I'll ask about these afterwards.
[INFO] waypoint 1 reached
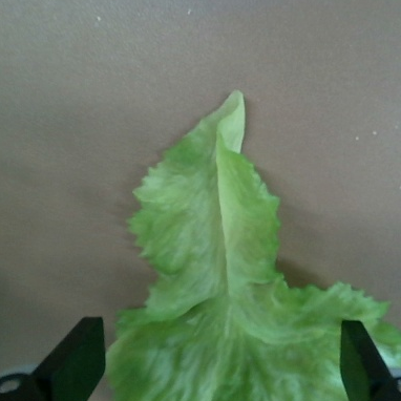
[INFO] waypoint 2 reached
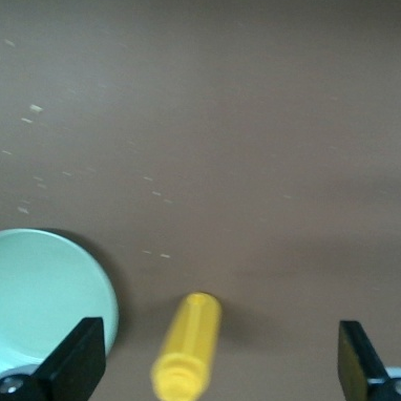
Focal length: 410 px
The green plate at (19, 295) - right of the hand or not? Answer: No
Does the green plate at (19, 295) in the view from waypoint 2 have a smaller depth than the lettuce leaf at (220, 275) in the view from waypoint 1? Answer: No
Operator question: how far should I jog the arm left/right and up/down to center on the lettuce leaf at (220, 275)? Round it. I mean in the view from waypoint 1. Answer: Left: 0cm; up: 2cm
